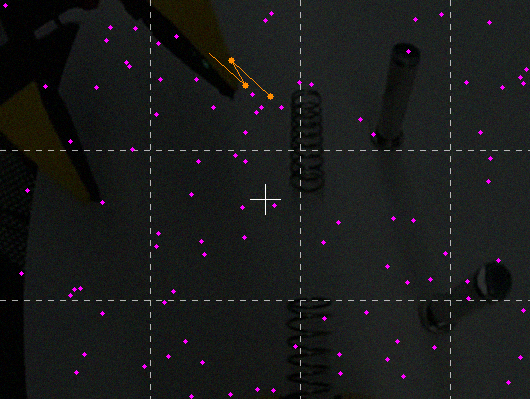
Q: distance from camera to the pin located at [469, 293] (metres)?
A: Approximately 0.096 metres
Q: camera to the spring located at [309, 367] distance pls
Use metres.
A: Approximately 0.139 metres
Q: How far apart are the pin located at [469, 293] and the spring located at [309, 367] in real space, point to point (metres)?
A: Approximately 0.072 metres
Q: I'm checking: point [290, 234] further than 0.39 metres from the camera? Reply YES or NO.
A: NO
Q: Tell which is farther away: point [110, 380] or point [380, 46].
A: Point [380, 46]
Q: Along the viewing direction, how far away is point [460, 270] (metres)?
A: Approximately 0.147 metres
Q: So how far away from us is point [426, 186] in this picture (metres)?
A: Approximately 0.167 metres
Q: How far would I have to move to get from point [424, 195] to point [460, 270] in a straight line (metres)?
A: Approximately 0.039 metres
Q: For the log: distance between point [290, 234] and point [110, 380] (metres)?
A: Approximately 0.107 metres
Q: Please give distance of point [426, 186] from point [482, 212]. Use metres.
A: Approximately 0.030 metres
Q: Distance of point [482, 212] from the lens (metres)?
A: Approximately 0.157 metres
